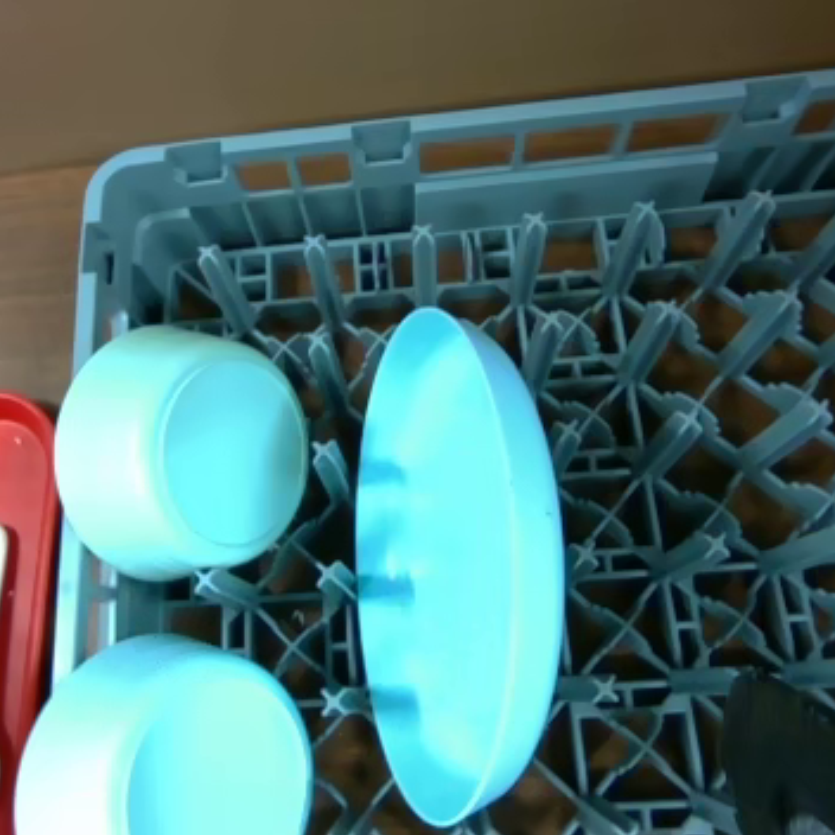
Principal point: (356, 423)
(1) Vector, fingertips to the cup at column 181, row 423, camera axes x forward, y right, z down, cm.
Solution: [21.2, -6.9, -3.5]
